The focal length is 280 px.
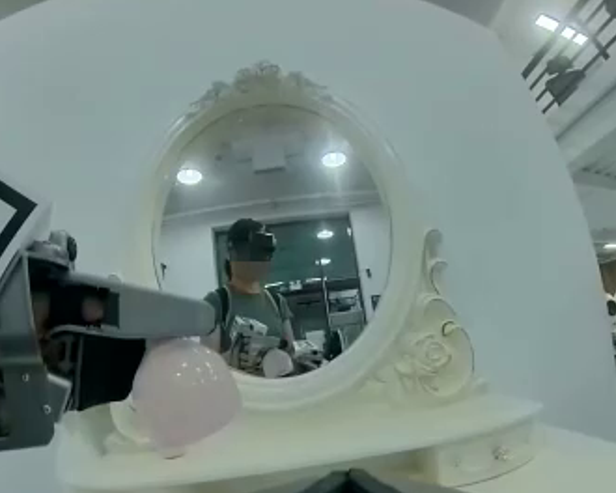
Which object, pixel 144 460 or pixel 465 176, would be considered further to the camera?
pixel 465 176

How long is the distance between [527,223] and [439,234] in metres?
0.261

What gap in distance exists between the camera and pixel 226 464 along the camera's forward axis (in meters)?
0.294

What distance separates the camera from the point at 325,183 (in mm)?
590

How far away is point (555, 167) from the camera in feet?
2.074

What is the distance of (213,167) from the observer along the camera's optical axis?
1.986 ft

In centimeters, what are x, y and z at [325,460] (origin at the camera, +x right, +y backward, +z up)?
(1.5, -27.7, -25.7)

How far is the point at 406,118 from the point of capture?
622 millimetres

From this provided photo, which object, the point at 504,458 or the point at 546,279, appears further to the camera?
the point at 546,279

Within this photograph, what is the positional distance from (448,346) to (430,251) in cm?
17.4

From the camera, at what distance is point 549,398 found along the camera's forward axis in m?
0.395

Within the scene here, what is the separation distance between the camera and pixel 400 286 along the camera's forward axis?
0.470 meters

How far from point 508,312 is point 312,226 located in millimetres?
424

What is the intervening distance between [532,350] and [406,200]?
0.399m

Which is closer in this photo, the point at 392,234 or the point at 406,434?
the point at 406,434

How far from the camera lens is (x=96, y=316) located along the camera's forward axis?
0.153 metres

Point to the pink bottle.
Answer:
(185, 393)

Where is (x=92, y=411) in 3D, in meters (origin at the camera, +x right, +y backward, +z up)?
(-0.412, -0.402, -0.266)
